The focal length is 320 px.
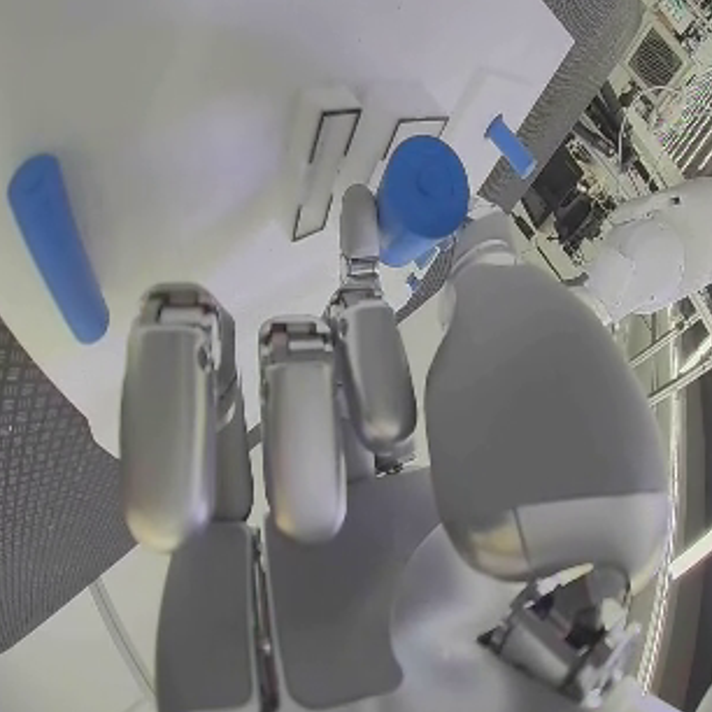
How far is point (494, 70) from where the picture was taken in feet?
0.48

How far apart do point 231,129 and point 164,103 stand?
2.5 centimetres

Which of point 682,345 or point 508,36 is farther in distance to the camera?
point 682,345

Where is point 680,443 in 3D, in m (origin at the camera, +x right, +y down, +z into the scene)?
(2.052, 0.595, 1.306)

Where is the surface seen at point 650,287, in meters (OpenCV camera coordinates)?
(0.302, -0.044, 0.224)

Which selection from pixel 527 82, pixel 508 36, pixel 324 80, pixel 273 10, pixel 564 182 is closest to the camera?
pixel 273 10

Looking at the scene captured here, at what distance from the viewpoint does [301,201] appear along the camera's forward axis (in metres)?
0.12

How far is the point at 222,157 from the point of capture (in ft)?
0.31

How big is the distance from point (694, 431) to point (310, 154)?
264.5 cm

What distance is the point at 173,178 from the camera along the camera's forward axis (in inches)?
3.44

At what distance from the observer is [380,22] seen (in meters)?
0.09

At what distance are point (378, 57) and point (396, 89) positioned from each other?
0.02 meters

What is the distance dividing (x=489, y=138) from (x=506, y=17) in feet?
0.29

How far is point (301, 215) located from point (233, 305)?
6.0 cm

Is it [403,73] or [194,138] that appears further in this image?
[403,73]

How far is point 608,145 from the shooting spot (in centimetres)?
48.1

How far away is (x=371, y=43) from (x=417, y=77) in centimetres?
3.8

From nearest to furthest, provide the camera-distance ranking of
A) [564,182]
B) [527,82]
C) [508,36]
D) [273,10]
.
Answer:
[273,10]
[508,36]
[527,82]
[564,182]

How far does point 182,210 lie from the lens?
0.326 feet

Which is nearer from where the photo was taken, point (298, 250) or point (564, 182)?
point (298, 250)

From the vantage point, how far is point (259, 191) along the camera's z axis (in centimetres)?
11.8

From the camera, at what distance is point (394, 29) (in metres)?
0.09

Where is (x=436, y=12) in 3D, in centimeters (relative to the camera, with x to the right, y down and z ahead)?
(2.8, -11.4, 9.3)
